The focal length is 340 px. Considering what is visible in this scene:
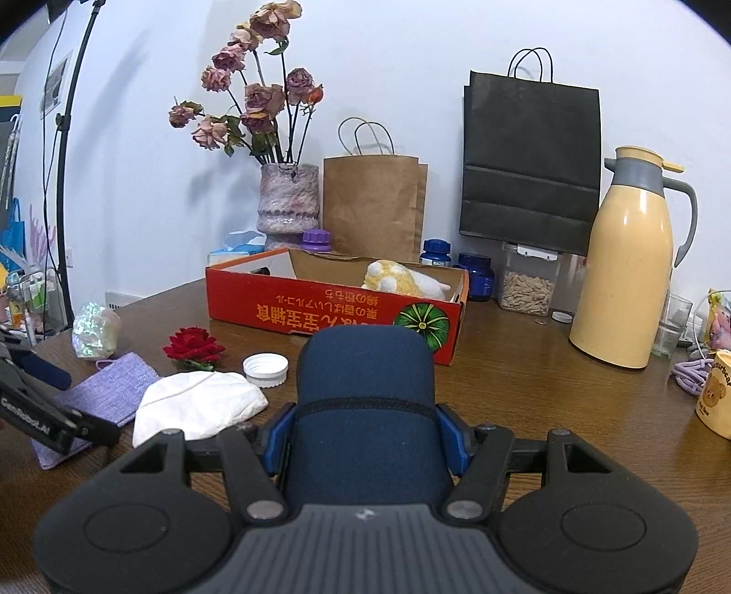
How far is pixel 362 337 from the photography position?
0.155 m

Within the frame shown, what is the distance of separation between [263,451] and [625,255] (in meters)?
0.466

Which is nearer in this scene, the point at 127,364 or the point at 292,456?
the point at 292,456

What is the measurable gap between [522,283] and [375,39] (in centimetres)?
62.9

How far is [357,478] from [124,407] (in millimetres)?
223

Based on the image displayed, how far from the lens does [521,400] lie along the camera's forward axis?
295 millimetres

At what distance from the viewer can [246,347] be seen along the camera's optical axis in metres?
0.360

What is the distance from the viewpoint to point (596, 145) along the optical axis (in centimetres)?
42.2

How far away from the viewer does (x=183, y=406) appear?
0.222 metres

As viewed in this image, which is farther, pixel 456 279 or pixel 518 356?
pixel 456 279

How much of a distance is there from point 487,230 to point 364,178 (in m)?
0.258

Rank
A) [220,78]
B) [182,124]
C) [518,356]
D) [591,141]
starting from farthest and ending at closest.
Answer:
[182,124], [220,78], [591,141], [518,356]

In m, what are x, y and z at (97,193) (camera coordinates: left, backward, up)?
(1.051, -0.933, 0.536)

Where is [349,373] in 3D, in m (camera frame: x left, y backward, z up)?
(0.007, -0.136, -0.017)

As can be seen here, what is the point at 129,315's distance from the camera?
0.423m

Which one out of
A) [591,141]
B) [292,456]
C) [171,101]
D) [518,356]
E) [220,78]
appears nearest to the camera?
[292,456]

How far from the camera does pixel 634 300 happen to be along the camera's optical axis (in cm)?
34.5

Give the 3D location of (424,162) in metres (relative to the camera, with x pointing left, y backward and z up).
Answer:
(-0.119, -0.640, 0.349)

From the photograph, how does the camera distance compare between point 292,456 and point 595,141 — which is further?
point 595,141

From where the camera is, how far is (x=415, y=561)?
0.143 ft

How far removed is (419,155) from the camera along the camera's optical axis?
63.8cm

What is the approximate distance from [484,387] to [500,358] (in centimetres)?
8.4

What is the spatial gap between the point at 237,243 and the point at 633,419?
2.434 feet
